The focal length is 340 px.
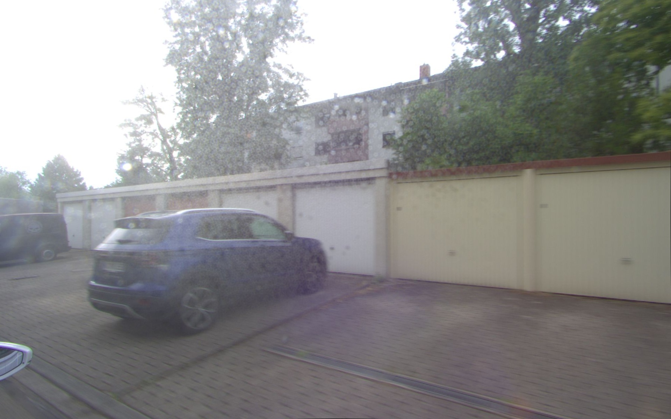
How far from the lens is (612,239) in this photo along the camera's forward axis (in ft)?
19.4

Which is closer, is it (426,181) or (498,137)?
(426,181)

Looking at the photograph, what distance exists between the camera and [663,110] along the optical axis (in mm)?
8608

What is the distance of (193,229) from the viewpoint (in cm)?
452

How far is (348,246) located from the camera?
335 inches

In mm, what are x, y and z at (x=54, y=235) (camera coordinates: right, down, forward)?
(-10568, 725, 12895)

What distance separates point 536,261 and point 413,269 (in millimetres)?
2416

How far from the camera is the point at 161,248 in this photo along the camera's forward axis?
13.5 feet

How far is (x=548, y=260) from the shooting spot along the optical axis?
6358 millimetres

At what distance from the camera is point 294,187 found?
30.9 ft

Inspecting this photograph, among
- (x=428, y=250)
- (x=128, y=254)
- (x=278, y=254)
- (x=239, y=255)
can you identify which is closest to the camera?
(x=128, y=254)

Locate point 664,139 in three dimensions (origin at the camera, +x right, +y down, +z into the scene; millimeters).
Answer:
(8238, -1836, 8612)

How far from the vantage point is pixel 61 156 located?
4778 centimetres

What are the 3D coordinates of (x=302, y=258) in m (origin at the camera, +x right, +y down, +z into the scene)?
(-0.60, 0.73, 6.18)

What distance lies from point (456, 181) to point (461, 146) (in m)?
4.96

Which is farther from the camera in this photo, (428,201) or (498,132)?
(498,132)

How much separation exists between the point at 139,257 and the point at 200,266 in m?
0.70

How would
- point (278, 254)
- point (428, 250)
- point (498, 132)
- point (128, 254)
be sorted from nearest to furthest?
point (128, 254) < point (278, 254) < point (428, 250) < point (498, 132)

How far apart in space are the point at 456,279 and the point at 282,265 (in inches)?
150

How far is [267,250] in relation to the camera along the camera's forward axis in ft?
17.9

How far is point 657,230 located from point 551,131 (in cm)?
752

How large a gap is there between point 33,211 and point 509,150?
19.4 m
